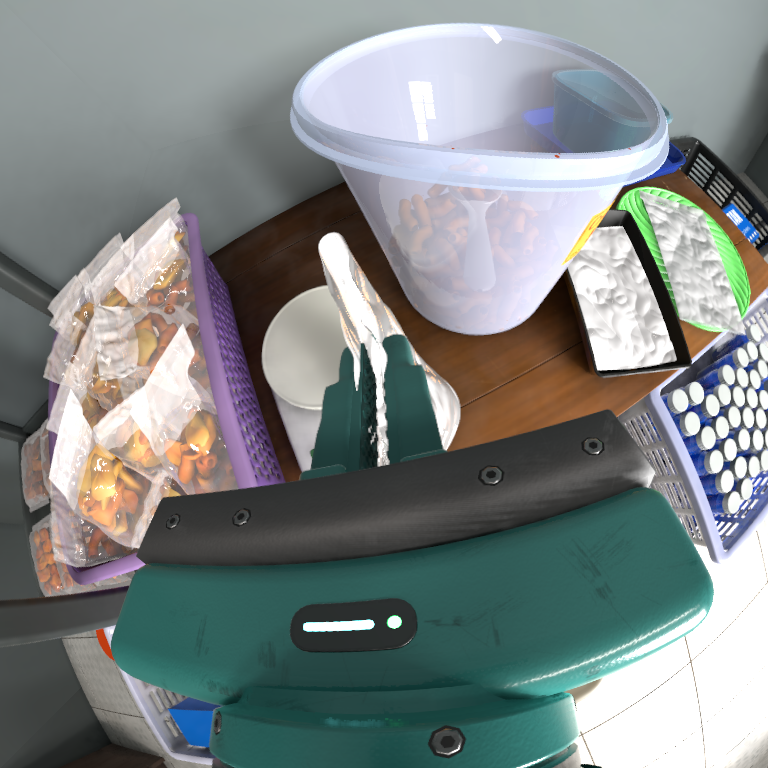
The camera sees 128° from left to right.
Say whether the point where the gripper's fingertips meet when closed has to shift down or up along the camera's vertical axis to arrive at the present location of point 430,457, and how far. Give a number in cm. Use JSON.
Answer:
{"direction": "down", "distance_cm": 2.6}

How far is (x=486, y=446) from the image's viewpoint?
0.210ft

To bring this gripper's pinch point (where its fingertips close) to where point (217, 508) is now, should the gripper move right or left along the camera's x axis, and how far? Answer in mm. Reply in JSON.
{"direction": "left", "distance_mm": 35}

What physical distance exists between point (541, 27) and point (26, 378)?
1.01 m

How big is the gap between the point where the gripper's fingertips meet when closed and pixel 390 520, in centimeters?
10.2

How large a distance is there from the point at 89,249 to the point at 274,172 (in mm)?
269

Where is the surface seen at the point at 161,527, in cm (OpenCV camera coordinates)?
(-5.3, 3.4, 6.5)

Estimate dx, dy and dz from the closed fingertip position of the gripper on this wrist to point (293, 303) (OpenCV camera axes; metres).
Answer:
(-0.088, -0.069, 0.177)

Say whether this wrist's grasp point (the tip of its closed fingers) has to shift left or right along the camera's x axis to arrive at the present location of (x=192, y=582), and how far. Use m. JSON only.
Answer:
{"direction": "left", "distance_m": 0.034}

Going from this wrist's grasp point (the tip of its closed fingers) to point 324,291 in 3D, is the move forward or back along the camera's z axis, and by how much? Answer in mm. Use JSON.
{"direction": "forward", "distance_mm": 175}

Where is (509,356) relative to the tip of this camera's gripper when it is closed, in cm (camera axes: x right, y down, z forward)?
(12.1, -1.5, 15.9)

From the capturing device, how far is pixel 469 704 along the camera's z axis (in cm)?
2.7

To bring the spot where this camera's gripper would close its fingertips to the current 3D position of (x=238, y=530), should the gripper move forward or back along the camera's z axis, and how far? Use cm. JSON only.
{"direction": "back", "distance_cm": 9.1}

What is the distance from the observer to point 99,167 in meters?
0.23

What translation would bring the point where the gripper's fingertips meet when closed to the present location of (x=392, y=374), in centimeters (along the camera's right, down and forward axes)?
(0.5, 0.8, -3.3)

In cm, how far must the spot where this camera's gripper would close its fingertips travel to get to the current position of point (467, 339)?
19.3

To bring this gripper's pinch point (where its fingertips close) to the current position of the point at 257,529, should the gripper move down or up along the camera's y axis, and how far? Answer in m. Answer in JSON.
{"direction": "down", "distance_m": 0.040}

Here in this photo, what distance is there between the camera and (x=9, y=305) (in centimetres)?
27.3

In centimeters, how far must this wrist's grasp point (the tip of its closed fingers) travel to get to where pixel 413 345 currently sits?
18.4

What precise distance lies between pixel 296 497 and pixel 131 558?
262 millimetres
